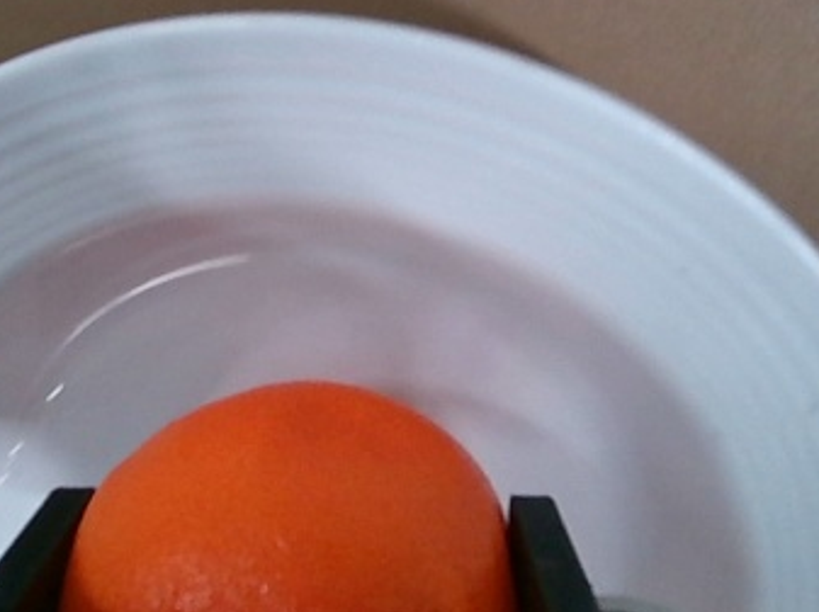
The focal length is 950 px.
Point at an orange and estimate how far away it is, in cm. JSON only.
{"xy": [292, 610], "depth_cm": 12.3}
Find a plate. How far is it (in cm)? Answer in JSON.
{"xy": [147, 222], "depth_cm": 16.5}
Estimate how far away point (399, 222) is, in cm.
15.9
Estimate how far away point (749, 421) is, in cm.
15.4
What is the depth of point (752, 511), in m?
0.161
